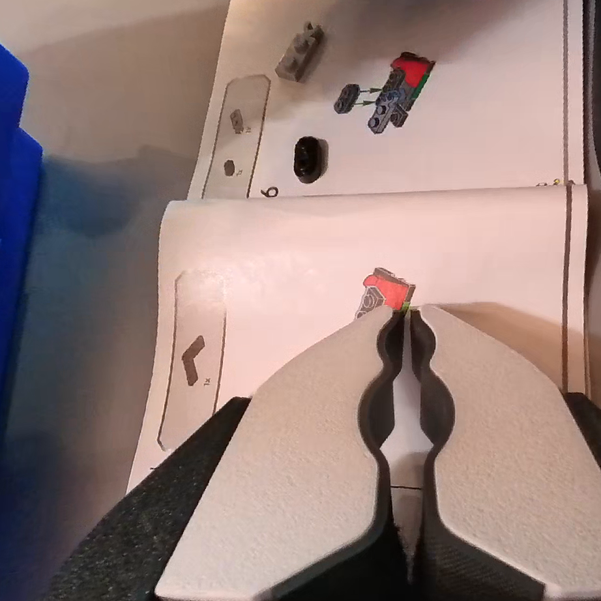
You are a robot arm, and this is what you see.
Which one's nearer, the spot at pixel (563, 500) or the open instruction booklet at (494, 141)?
Answer:
the spot at pixel (563, 500)
Can you tell how far the spot at pixel (148, 497) is from the camera? Roughly is fine.
Answer:
8 cm
Please verify whether the lens is less than 9 cm from the spot at pixel (267, 255). Yes or no?
Answer:
no
